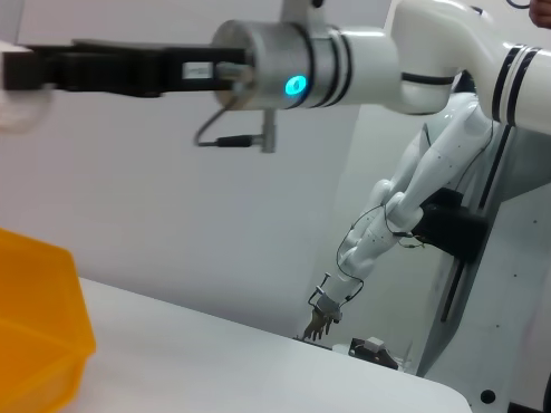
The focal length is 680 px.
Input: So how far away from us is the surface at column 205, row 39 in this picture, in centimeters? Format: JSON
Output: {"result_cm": 78.3}
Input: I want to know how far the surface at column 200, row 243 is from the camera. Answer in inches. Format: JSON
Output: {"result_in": 32.3}
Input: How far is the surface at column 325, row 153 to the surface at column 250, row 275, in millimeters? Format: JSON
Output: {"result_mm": 173}
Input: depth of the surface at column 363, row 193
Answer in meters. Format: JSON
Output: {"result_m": 2.538}
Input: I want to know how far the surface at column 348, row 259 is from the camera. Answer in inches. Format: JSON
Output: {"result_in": 77.7}
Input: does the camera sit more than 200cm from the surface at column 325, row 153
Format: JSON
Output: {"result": false}
